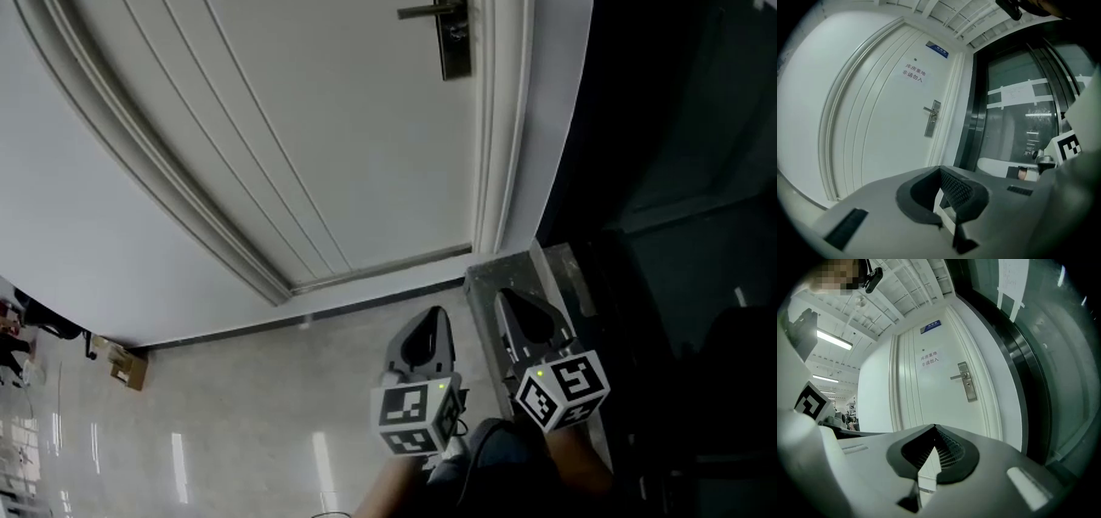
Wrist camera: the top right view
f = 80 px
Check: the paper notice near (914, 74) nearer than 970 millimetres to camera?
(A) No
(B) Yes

B

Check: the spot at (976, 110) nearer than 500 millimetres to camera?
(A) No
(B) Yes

A

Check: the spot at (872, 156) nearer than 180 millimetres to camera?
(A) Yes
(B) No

B

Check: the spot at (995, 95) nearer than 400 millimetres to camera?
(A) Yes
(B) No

B

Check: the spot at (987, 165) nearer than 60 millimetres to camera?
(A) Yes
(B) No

B

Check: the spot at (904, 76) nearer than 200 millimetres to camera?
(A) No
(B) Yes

A

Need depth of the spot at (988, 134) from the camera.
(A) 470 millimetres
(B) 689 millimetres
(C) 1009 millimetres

B

